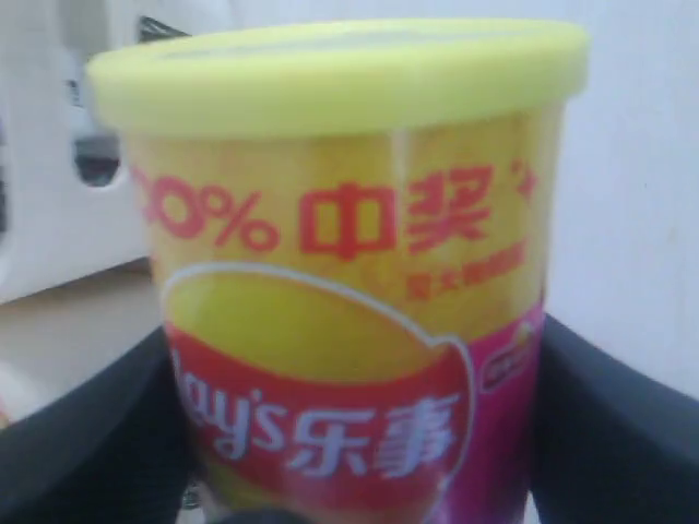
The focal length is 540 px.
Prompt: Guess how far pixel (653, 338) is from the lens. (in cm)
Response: roughly 23.2 cm

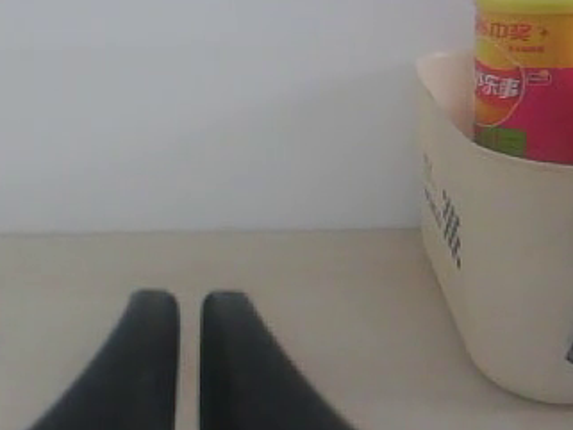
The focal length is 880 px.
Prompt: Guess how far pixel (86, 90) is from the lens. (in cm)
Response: roughly 61.4 cm

